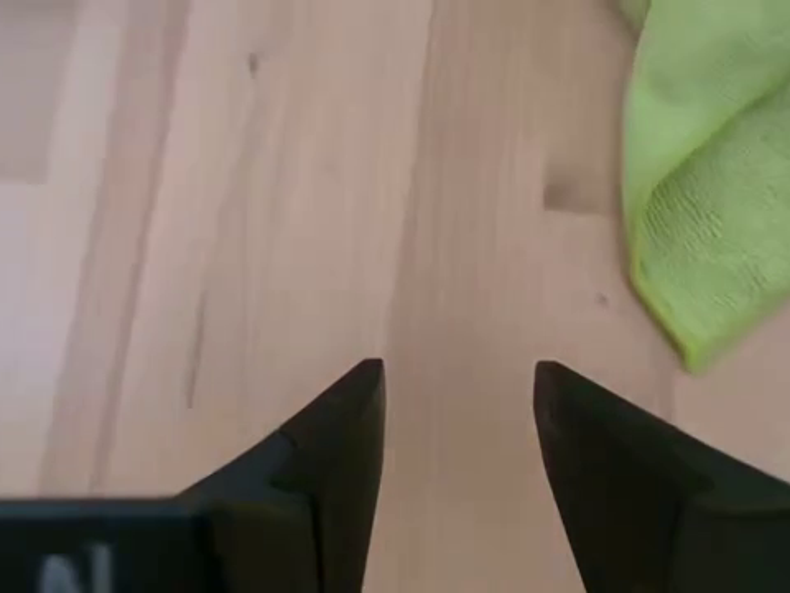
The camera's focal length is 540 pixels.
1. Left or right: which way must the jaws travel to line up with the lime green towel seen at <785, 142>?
Right.
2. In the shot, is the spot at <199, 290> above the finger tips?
Yes.
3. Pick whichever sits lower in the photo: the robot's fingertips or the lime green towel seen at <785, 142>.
The robot's fingertips.
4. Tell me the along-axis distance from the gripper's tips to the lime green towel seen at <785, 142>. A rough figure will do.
About 3 in.
